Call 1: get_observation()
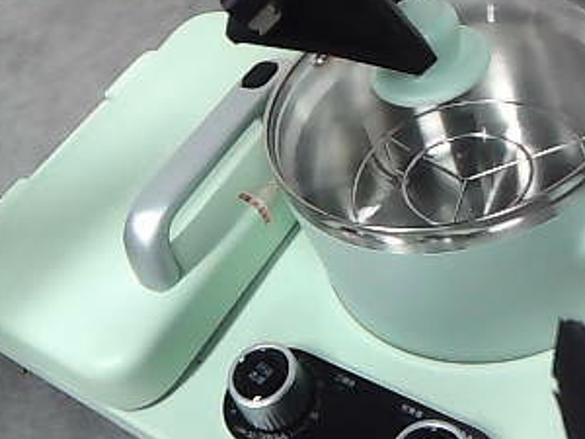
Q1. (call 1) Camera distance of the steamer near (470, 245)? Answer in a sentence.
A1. The camera is separated from the steamer near (470, 245) by 330 millimeters.

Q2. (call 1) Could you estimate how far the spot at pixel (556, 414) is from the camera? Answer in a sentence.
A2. The camera is separated from the spot at pixel (556, 414) by 365 millimeters.

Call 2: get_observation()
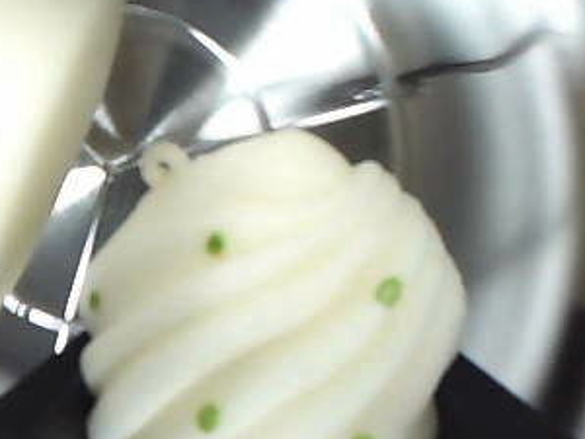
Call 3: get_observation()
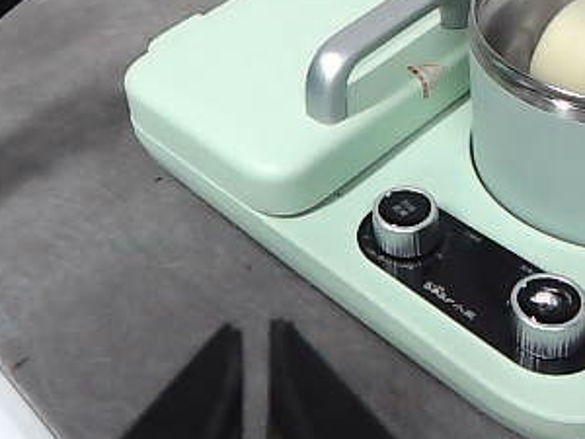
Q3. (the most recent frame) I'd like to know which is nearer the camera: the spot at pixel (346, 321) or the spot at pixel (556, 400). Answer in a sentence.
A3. Comparing the spot at pixel (346, 321) and the spot at pixel (556, 400), the smaller distance from the camera belongs to the spot at pixel (556, 400).

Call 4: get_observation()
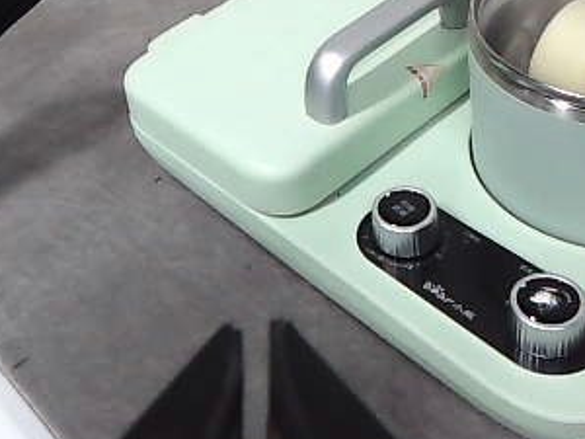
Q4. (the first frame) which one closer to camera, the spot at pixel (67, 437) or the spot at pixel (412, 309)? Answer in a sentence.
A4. Of the spot at pixel (67, 437) and the spot at pixel (412, 309), the lower depth value goes to the spot at pixel (412, 309).

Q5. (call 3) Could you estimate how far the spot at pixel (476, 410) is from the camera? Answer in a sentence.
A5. The spot at pixel (476, 410) is at a depth of 450 millimeters.

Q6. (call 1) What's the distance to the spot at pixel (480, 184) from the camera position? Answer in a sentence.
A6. The range from the camera to the spot at pixel (480, 184) is 397 millimeters.

